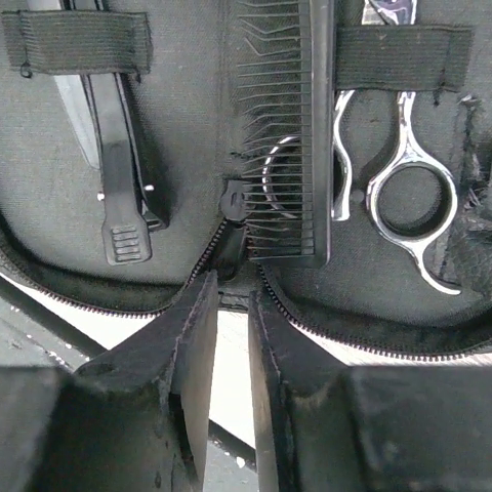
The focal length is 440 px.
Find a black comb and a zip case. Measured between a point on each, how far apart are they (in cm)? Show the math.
Black comb: pixel (287, 67), depth ≈ 11.7 cm
Zip case: pixel (178, 132), depth ≈ 13.4 cm
Difference across the image ≈ 3.4 cm
Depth difference = 13.4 - 11.7 = 1.7 cm
Straight-line distance = sqrt(difference across the image^2 + depth difference^2) = sqrt(3.4^2 + 1.7^2) = 3.8 cm
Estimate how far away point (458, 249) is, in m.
0.127
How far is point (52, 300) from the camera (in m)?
0.173
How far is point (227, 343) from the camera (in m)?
0.169
